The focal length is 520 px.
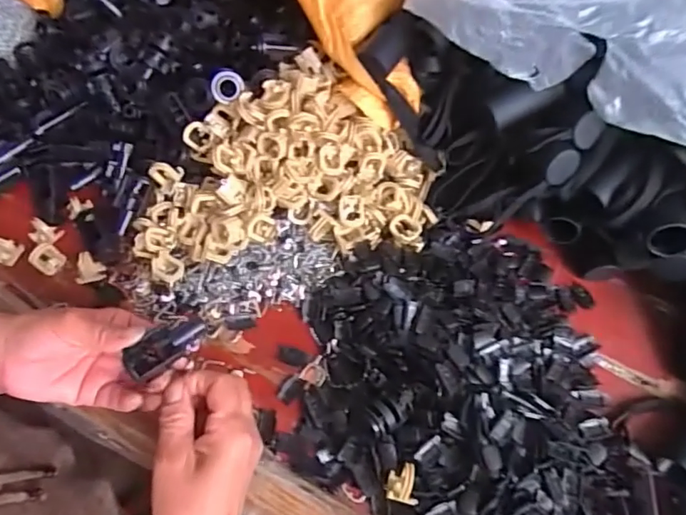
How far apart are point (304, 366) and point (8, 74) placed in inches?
14.97

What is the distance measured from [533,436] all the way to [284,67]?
0.37 m

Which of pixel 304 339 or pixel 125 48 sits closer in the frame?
pixel 304 339

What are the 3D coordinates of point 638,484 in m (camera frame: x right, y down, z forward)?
(0.209, 0.161, 0.367)

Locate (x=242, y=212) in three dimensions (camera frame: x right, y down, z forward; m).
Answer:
(-0.084, -0.038, 0.429)

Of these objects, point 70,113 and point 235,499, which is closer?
point 235,499

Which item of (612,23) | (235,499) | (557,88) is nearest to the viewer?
(235,499)

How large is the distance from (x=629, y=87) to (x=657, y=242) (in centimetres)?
11.6

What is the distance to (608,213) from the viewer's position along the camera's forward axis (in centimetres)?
39.6

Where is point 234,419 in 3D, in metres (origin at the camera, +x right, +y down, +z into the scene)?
(-0.065, 0.097, 0.310)

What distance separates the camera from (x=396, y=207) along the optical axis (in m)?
0.45

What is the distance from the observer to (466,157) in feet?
1.48

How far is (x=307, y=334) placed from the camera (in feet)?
1.39

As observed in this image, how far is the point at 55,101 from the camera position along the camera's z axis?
489 mm

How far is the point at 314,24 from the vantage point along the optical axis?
43.4 cm

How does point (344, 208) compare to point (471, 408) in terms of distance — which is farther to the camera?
point (344, 208)

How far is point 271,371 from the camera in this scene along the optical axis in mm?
410

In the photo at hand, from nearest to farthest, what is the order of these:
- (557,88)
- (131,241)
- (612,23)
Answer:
(612,23) → (557,88) → (131,241)

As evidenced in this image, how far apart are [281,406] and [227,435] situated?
94 mm

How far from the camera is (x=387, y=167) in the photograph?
465 millimetres

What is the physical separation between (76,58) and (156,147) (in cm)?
11.6

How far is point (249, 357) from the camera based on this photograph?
0.42 m

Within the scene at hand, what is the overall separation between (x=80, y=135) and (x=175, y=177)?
0.328 feet
